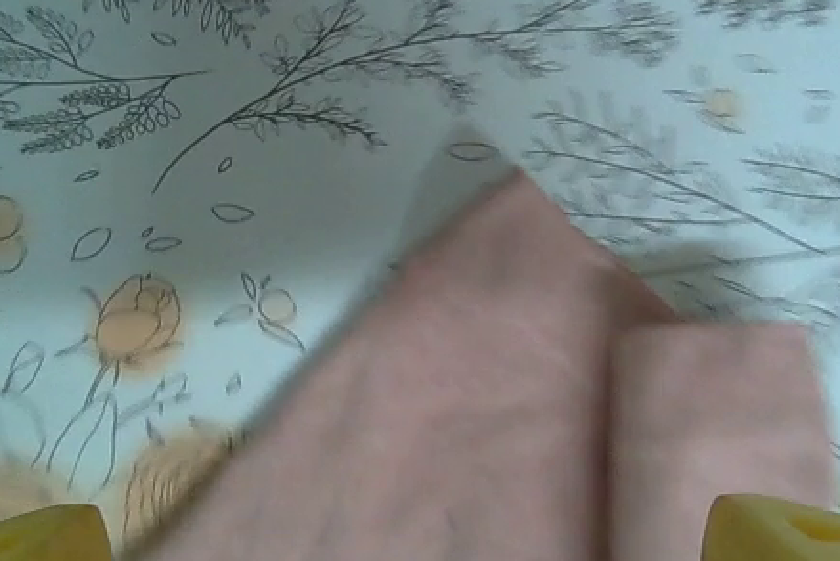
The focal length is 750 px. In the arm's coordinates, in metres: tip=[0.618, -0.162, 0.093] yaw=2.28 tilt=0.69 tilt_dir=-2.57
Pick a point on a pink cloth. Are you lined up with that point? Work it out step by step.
Pink cloth: at (456, 531)
Going straight down, the gripper lands at: (369, 493)
Offset right in the image ≈ 0.018 m
Offset up in the image ≈ -0.008 m
Image right, in the arm's axes = (cos(yaw), sin(yaw)) = (cos(2.28), sin(2.28)) = (-0.651, 0.759)
Image up, in the arm's axes = (-sin(yaw), cos(yaw)) = (-0.759, -0.651)
Move = offset right × image right + offset up × image up = 0.018 × (-0.651, 0.759) + (-0.008) × (-0.759, -0.651) = (-0.006, 0.019) m
Target = tip + move = (0.618, -0.162) + (-0.006, 0.019) = (0.612, -0.143) m
Distance to move = √((-0.006)² + 0.019²) = 0.01992 m
Lined up (within 0.02 m)? 0.01992 < 0.02, so yes
